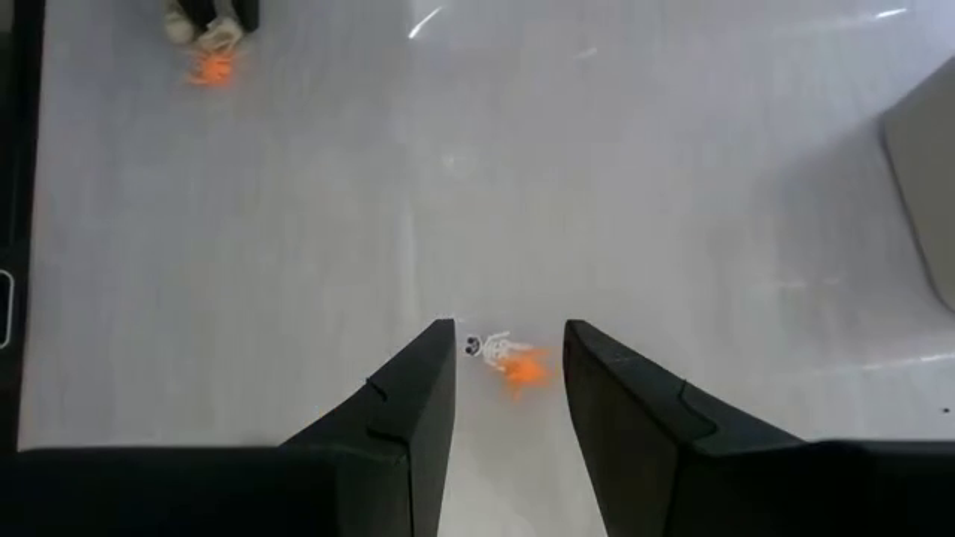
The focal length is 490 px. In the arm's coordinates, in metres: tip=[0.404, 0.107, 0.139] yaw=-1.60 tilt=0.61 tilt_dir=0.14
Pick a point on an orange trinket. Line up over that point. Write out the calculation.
Orange trinket: pixel (509, 363)
Spot straight below the gripper: (526, 367)
Gap right in the picture: about -0.009 m
Gap up in the picture: about 0.002 m
Picture right, in the arm's axes = (cos(yaw), sin(yaw)) = (cos(-1.60), sin(-1.60)) = (-0.029, -1.000)
Picture up, in the arm's axes = (-sin(yaw), cos(yaw)) = (1.000, -0.029)
Move = gap right * picture right + gap up * picture up = -0.009 * (-0.029, -1.000) + 0.002 * (1.000, -0.029) = (0.002, 0.009) m
Target = tip + move = (0.404, 0.107) + (0.002, 0.009) = (0.406, 0.116) m
Length of the move = sqrt(0.002^2 + 0.009^2) = 0.009 m
Lined up before moving (within 0.02 m)? 0.009 < 0.02, so yes
